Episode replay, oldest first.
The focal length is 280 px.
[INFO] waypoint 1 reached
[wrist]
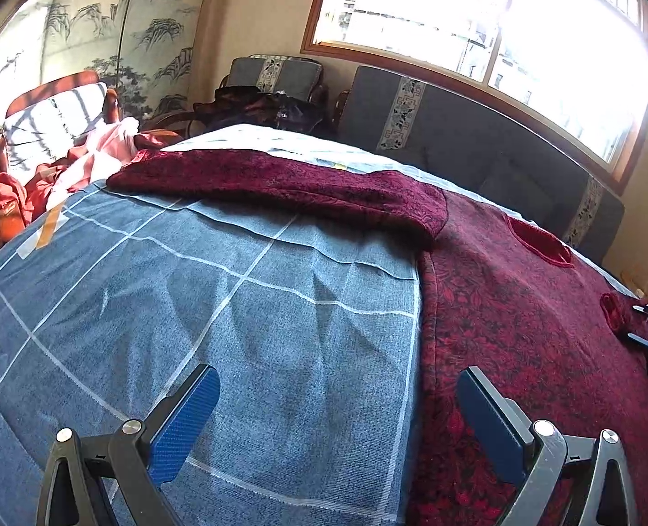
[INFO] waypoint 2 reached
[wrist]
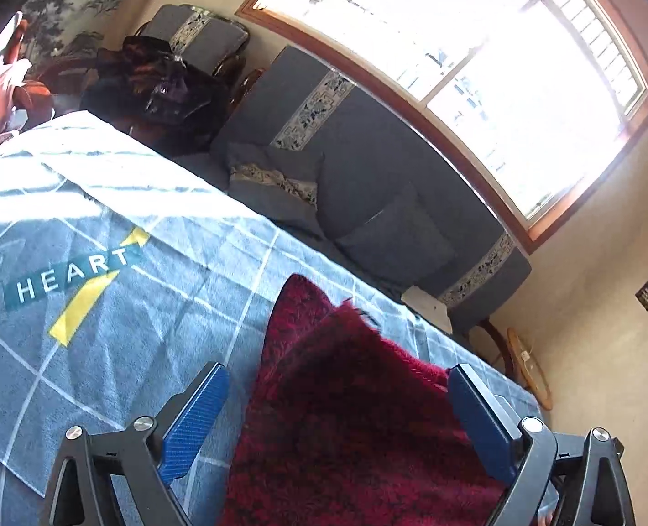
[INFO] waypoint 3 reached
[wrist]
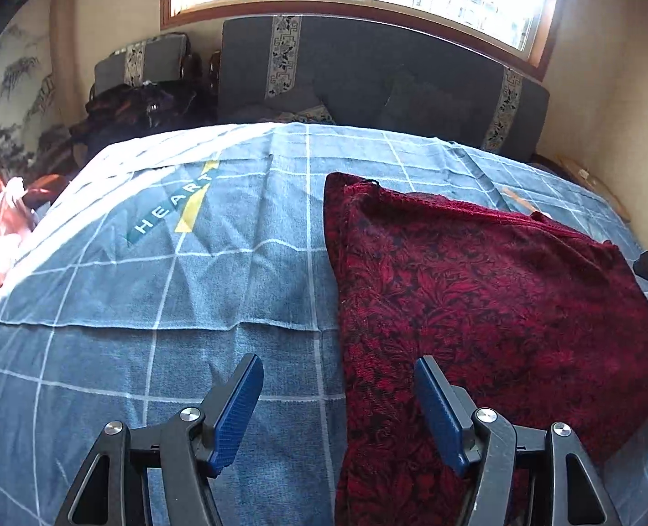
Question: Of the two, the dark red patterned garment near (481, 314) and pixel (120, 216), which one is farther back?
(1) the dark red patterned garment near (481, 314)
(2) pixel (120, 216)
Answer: 2

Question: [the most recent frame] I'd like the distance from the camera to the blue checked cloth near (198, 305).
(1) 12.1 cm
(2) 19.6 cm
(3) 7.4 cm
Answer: 2

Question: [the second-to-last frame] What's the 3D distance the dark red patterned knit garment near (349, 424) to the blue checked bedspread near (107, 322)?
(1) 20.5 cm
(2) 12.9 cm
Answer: 1

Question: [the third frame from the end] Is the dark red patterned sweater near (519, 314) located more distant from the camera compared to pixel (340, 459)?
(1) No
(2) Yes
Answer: 2

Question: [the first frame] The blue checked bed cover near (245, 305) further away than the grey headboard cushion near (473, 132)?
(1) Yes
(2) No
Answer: 2

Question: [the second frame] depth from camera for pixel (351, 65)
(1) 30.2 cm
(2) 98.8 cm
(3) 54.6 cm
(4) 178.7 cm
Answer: 2

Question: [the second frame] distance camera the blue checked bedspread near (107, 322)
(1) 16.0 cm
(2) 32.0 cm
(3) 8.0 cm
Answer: 1

